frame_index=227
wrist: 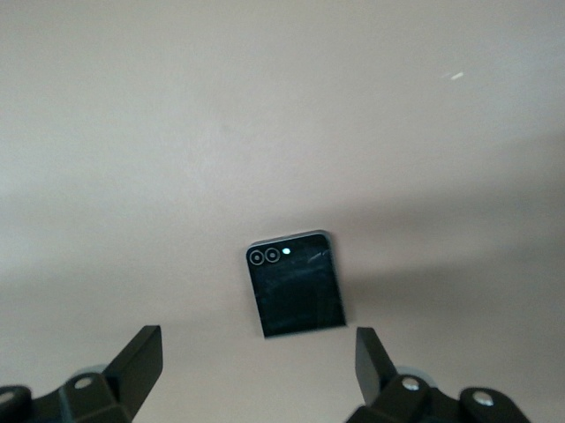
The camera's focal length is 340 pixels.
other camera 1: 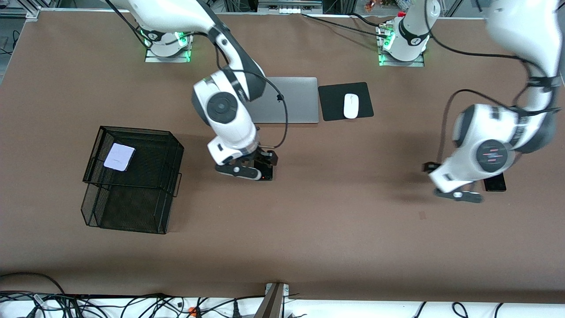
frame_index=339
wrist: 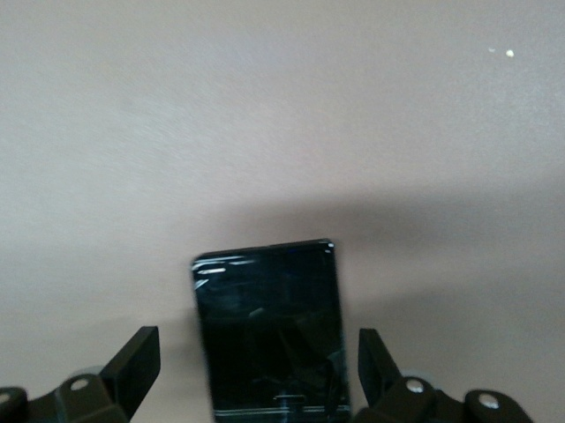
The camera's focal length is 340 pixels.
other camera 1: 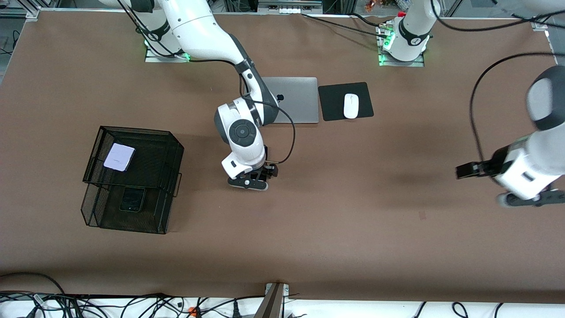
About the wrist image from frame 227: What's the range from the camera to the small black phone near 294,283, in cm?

Its depth is about 29.0 centimetres.

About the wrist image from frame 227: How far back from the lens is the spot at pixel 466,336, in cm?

28.7 centimetres from the camera.

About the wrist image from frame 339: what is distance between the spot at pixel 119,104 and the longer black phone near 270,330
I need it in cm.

~13.8 centimetres

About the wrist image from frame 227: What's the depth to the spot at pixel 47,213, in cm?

Approximately 31.9 centimetres.

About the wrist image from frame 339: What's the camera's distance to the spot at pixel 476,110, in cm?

The camera is 17.0 centimetres from the spot at pixel 476,110.

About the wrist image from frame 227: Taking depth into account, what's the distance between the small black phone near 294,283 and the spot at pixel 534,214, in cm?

My estimate is 20.0 centimetres.

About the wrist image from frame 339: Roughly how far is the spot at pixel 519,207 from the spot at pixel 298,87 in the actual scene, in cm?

Roughly 12.8 centimetres.

